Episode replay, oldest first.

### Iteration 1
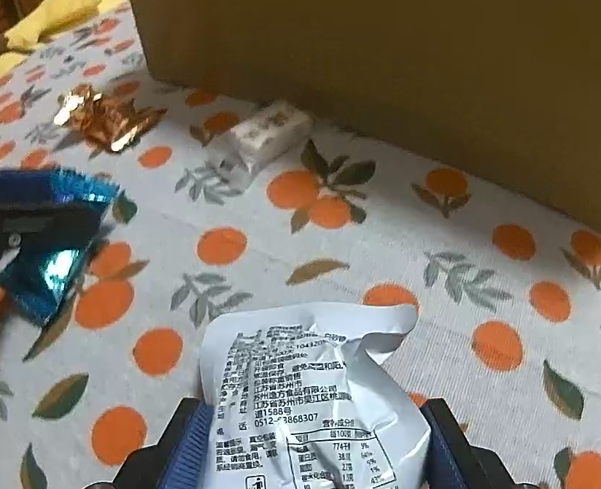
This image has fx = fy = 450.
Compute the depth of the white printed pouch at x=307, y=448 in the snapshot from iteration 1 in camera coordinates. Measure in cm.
9.4 cm


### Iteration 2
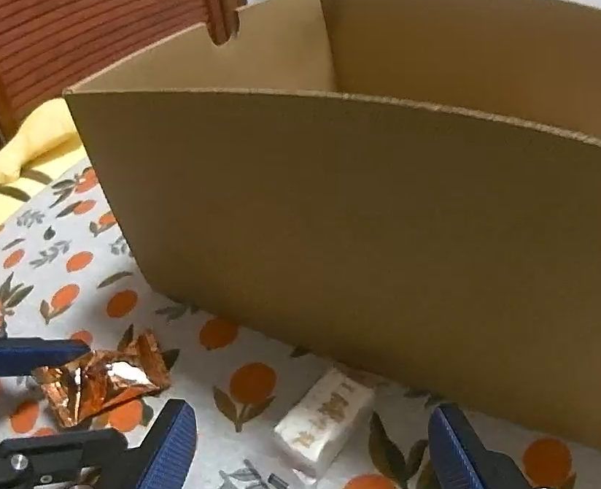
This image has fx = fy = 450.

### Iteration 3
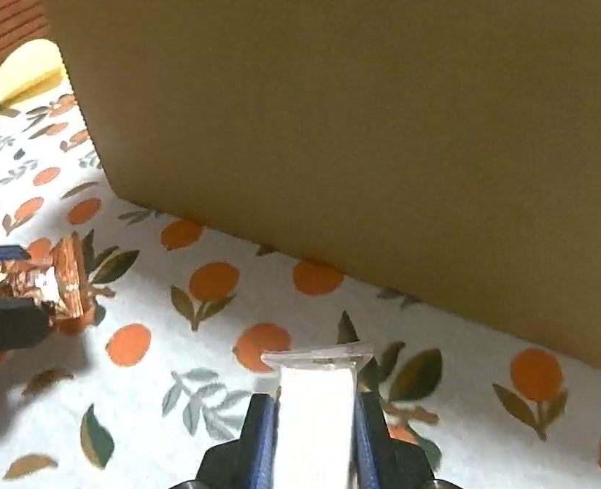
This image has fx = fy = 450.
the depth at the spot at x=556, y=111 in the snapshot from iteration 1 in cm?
15.7 cm

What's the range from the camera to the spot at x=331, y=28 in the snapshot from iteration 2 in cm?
33.0 cm

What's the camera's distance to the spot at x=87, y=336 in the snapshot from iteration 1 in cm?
15.8 cm

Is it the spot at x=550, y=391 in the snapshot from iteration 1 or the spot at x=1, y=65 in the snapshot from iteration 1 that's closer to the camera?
The spot at x=550, y=391 in the snapshot from iteration 1

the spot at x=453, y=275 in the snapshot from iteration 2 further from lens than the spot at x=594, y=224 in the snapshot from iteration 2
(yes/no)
Yes

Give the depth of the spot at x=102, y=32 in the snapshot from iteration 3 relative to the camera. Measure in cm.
14.5 cm

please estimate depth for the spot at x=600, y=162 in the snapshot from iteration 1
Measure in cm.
15.7 cm

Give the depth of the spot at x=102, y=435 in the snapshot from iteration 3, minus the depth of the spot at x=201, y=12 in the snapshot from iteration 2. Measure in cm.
-95.6 cm

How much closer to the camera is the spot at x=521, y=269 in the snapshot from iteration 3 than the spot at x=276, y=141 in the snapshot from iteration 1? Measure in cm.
8.9 cm

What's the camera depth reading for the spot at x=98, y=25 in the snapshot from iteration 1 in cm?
41.7 cm

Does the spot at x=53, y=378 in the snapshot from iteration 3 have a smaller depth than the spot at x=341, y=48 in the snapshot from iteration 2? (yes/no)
Yes

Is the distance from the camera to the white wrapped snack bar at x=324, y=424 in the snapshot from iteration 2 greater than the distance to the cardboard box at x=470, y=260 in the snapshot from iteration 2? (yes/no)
Yes

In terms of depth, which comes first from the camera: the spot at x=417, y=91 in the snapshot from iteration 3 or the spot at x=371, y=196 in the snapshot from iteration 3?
The spot at x=417, y=91 in the snapshot from iteration 3

